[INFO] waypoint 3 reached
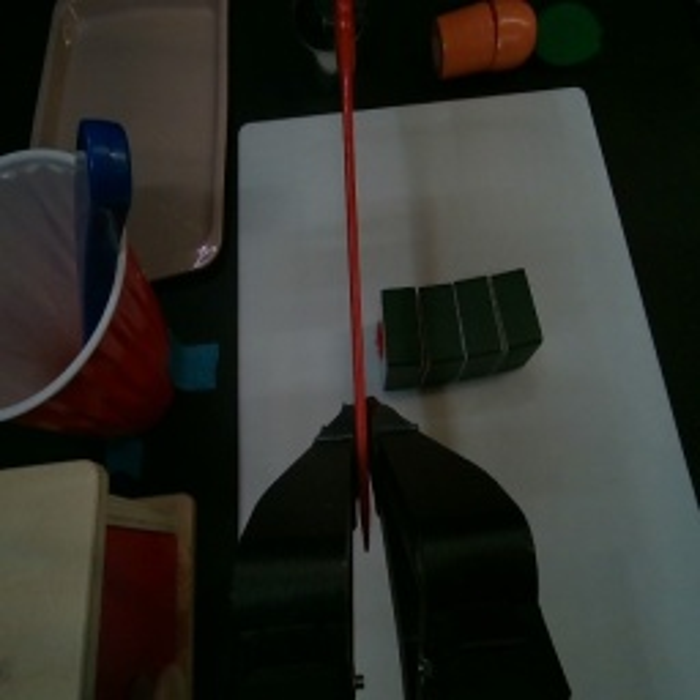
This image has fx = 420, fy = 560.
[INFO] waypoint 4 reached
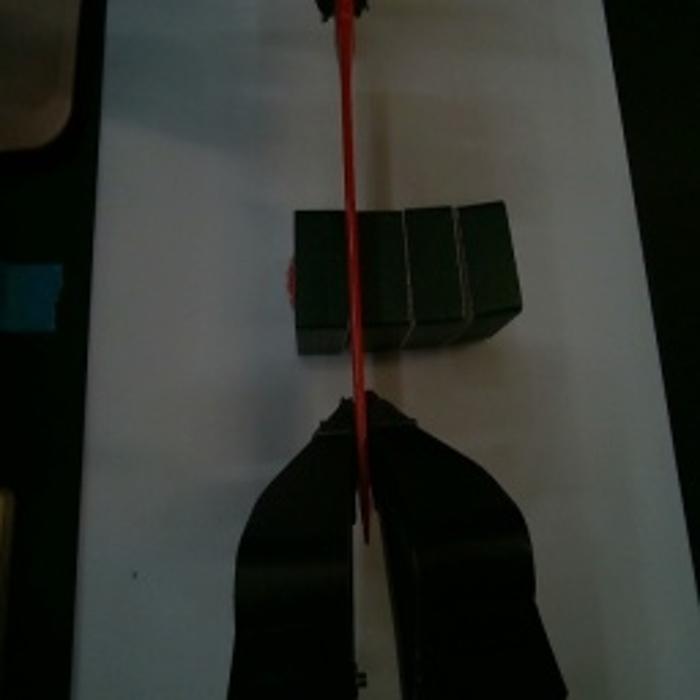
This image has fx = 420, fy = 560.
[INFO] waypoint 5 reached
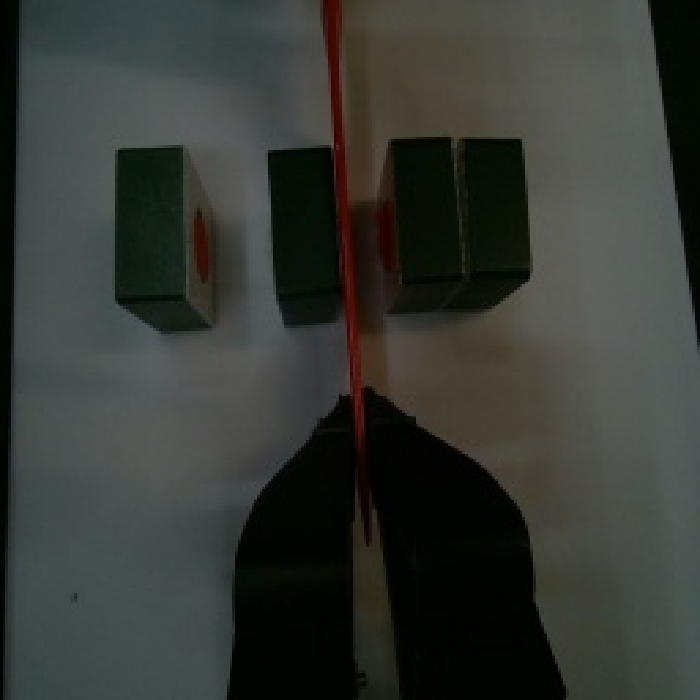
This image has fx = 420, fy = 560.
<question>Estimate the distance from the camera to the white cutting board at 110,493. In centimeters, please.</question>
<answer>14.3 cm.</answer>
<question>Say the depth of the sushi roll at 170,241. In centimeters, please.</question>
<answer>11.6 cm.</answer>
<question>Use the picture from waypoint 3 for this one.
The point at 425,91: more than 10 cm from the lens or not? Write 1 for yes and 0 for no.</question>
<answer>1</answer>
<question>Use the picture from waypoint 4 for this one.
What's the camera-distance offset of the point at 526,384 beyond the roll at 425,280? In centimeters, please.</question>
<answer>3.6 cm.</answer>
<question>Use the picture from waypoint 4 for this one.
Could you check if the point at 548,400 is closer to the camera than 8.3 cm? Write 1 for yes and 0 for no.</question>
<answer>0</answer>
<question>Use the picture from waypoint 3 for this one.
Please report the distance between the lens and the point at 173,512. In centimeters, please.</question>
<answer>24.8 cm.</answer>
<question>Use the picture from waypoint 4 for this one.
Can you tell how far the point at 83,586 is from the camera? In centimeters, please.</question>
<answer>16.4 cm.</answer>
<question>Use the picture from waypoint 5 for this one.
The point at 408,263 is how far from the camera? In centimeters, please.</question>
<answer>11.9 cm.</answer>
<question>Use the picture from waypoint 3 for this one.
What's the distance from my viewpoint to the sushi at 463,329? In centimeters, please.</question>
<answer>23.1 cm.</answer>
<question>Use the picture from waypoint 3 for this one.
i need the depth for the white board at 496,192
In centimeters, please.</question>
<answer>29.1 cm.</answer>
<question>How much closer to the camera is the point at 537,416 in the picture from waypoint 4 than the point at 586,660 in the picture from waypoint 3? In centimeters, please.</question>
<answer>3.2 cm.</answer>
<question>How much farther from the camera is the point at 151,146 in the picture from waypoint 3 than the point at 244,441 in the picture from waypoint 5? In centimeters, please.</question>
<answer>17.6 cm.</answer>
